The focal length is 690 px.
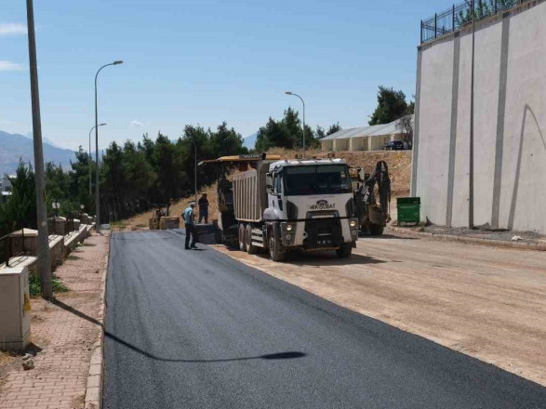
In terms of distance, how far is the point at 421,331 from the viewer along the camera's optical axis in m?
9.81

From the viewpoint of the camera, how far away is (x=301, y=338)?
9.37 metres

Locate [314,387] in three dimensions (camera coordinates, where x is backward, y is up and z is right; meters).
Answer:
(-7.09, -1.88, 0.43)

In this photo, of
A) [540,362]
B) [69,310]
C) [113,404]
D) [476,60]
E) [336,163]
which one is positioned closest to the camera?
[113,404]

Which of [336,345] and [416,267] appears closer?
[336,345]

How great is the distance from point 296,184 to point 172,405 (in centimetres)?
1365

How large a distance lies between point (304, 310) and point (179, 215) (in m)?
64.7

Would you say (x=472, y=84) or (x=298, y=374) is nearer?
(x=298, y=374)

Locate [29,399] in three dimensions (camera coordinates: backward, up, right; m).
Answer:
(-6.68, -1.89, -2.37)

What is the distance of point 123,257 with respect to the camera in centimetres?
2392

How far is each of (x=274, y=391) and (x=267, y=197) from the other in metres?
15.2

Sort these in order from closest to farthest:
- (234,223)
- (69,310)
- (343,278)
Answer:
(69,310)
(343,278)
(234,223)

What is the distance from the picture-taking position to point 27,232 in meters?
15.0

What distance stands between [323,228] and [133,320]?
958cm

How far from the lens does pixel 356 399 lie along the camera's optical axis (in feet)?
21.8

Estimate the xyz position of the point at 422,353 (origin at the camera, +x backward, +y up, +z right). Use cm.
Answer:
(-842, -182, 183)

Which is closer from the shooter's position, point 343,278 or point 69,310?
point 69,310

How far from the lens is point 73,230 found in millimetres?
32855

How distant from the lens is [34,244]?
15.2m

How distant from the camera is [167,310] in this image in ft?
39.3

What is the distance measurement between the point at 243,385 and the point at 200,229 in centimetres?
2251

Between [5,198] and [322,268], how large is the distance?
14.2 m

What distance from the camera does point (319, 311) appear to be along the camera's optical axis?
11523 millimetres
